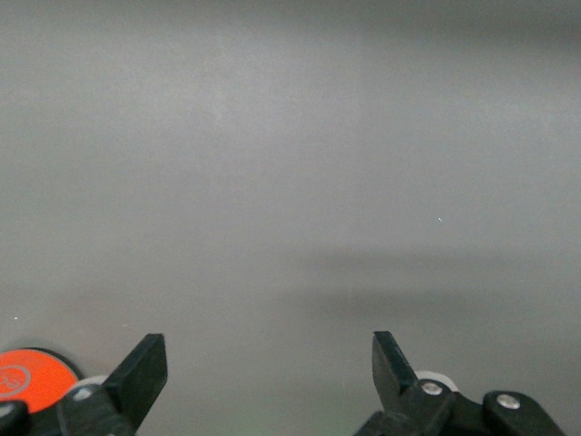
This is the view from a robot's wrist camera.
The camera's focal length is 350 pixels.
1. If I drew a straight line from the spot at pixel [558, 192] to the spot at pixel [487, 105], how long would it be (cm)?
18.2 cm
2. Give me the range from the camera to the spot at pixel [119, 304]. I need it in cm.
59.3 cm
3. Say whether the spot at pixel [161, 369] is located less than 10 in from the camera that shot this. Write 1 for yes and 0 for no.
1
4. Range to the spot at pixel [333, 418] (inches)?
24.4 in
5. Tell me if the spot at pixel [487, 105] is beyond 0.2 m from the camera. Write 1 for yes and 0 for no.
1
